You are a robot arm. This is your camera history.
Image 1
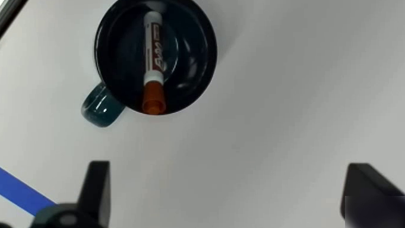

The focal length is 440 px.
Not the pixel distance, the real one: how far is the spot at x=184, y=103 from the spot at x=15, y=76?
6.8 inches.

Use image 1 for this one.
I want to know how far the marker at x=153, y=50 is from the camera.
15.0 inches.

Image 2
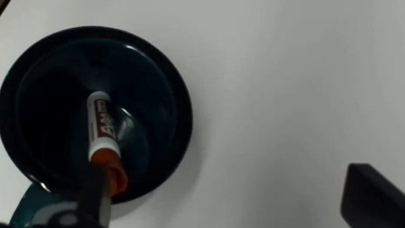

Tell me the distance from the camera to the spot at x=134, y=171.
11.6 inches.

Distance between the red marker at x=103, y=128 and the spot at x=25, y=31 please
5.7 inches.

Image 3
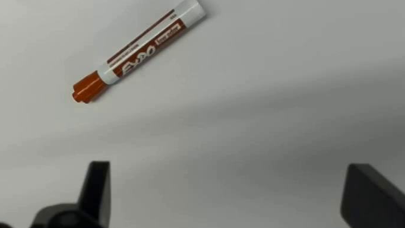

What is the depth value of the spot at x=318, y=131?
14.7 inches.

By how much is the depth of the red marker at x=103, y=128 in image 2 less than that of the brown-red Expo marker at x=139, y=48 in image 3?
3.3 inches.

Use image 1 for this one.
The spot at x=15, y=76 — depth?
16.1 inches.

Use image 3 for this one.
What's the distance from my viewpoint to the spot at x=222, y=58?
13.8 inches.

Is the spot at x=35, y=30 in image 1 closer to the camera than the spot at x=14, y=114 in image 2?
No.

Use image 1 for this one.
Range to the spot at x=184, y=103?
14.6 inches.

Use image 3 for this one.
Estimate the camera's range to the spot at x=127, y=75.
13.6 inches.

